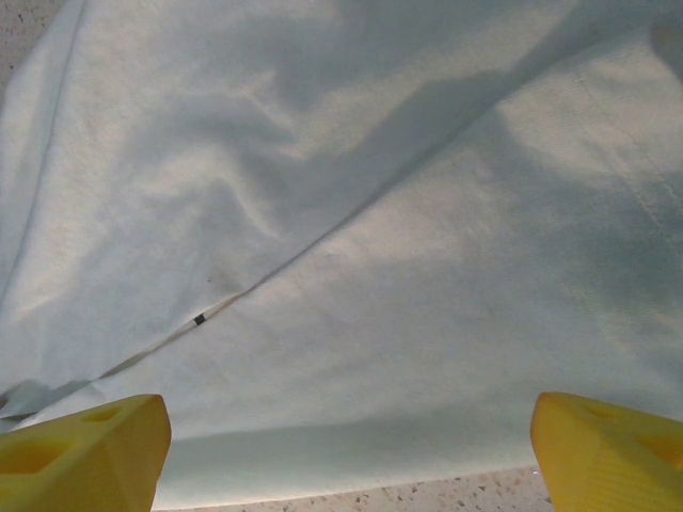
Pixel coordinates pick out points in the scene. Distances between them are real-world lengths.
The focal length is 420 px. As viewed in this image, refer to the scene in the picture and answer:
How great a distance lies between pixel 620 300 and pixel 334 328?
3.71 inches

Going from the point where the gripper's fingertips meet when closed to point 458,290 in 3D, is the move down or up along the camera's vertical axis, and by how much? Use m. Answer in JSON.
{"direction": "up", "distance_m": 0.025}

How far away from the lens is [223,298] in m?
0.185

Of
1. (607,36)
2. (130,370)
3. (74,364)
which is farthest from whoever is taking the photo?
(74,364)

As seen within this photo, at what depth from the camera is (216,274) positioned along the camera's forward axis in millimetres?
184

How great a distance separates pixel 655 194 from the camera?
0.106 m

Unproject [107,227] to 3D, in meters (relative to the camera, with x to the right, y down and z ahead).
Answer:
(-0.120, -0.017, 0.210)

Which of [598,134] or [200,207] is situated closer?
[598,134]

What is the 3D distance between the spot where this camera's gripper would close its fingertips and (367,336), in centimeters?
6.4

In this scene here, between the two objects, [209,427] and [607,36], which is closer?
[607,36]

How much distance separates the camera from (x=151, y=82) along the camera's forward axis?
17.6 centimetres

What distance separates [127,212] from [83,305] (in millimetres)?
76

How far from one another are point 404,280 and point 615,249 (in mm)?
62

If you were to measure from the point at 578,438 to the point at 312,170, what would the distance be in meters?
0.113

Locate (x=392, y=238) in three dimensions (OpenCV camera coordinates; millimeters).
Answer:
(17, -7, 142)

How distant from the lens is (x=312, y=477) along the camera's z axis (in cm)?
18.6

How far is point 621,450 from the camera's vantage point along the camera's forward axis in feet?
0.214

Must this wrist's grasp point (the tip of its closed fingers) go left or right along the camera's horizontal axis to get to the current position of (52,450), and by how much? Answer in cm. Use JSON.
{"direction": "left", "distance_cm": 5.2}

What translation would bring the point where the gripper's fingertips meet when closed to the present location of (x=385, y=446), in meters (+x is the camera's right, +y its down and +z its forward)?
(0.015, 0.038, 0.070)

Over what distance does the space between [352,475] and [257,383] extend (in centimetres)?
5.7

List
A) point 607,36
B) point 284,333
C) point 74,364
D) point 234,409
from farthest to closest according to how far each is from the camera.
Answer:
point 74,364
point 234,409
point 284,333
point 607,36

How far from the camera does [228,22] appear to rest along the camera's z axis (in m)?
0.153

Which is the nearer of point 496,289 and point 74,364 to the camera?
point 496,289

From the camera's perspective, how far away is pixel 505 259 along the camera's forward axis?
0.417 feet

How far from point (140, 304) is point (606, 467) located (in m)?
0.207

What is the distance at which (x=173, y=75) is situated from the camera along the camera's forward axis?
170mm

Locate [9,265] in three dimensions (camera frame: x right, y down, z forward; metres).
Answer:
(-0.215, 0.003, 0.266)
